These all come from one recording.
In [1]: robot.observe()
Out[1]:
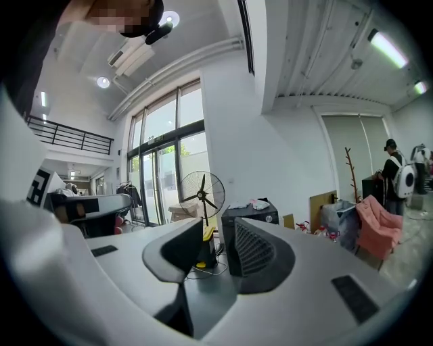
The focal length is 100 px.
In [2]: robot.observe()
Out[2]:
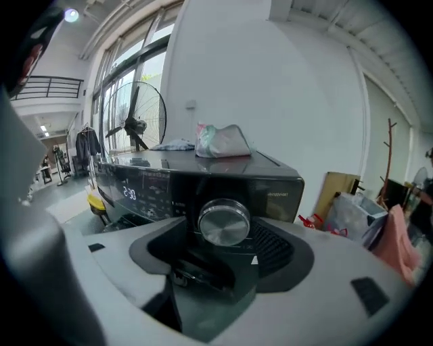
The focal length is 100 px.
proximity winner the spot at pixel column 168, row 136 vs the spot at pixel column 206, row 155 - The spot at pixel column 206, row 155.
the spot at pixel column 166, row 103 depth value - 3.2 ft.
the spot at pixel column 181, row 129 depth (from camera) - 3.4 ft.
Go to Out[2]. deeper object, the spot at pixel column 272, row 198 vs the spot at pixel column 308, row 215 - The spot at pixel column 308, row 215.
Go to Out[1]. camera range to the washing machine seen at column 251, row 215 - 3.5 ft.
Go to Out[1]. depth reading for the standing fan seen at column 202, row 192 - 6.0 ft.
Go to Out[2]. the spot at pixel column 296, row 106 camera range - 2.4 ft.
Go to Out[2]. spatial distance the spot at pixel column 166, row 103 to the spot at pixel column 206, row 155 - 3.8 ft.
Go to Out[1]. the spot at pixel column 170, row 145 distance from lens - 10.3 ft.
